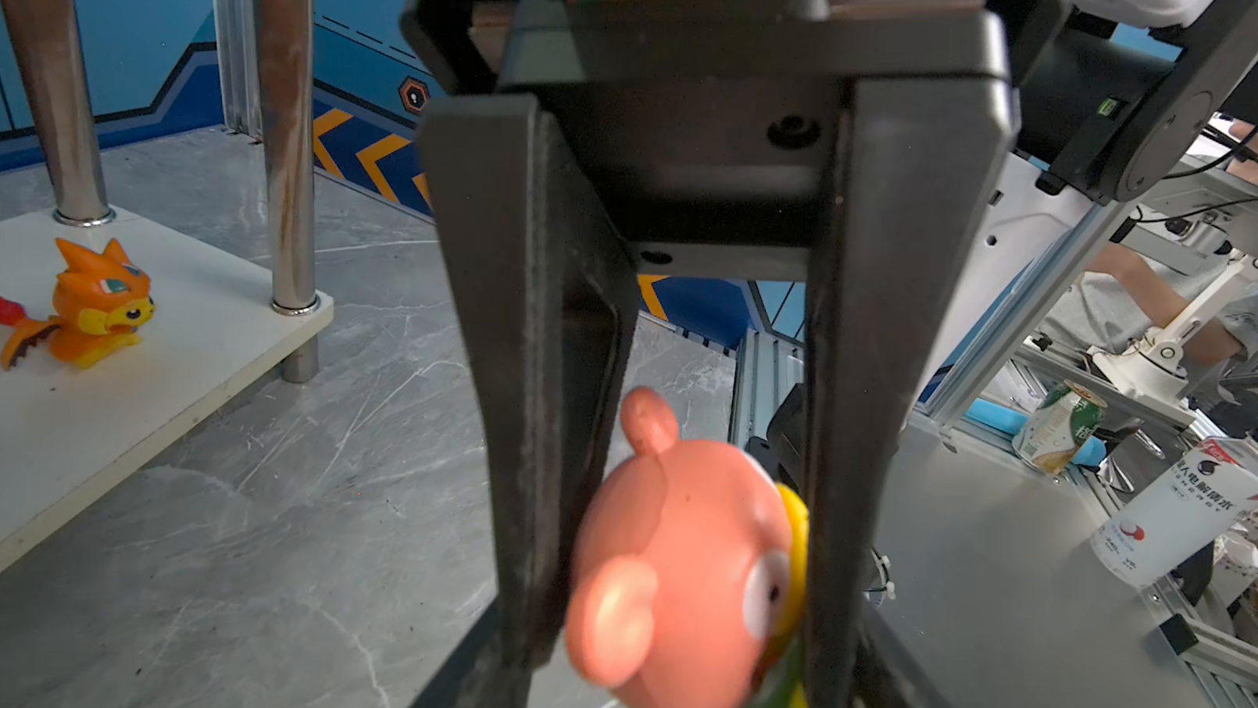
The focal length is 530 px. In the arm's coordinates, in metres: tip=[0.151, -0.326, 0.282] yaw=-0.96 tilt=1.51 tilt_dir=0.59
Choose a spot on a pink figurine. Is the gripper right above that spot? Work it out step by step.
Pink figurine: at (681, 582)
Where the gripper would land: (677, 613)
Offset right in the image ≈ -0.007 m
Offset up in the image ≈ -0.008 m (as if seen from straight overhead; perspective puts the point's pixel above the landing spot)
Image right, in the arm's axes = (cos(yaw), sin(yaw)) = (cos(-0.96), sin(-0.96)) = (0.574, -0.819)
Image up, in the arm's axes = (-sin(yaw), cos(yaw)) = (0.819, 0.574)
Move = offset right × image right + offset up × image up = -0.007 × (0.574, -0.819) + (-0.008) × (0.819, 0.574) = (-0.011, 0.001) m
Target = tip + move = (0.151, -0.326) + (-0.011, 0.001) = (0.140, -0.325) m
Length of the move = √((-0.011)² + 0.001²) = 0.011 m
Lined up (within 0.02 m)? 0.011 < 0.02, so yes
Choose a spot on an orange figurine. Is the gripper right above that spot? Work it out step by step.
Orange figurine: at (80, 310)
Where the gripper would land: (677, 613)
Offset right in the image ≈ -0.276 m
Offset up in the image ≈ 0.187 m
Image right, in the arm's axes = (cos(yaw), sin(yaw)) = (cos(-0.96), sin(-0.96)) = (0.574, -0.819)
Image up, in the arm's axes = (-sin(yaw), cos(yaw)) = (0.819, 0.574)
Move = offset right × image right + offset up × image up = -0.276 × (0.574, -0.819) + 0.187 × (0.819, 0.574) = (-0.005, 0.333) m
Target = tip + move = (0.151, -0.326) + (-0.005, 0.333) = (0.146, 0.007) m
Length of the move = √((-0.005)² + 0.333²) = 0.333 m
Lined up (within 0.02 m)? 0.333 ≥ 0.02, so no
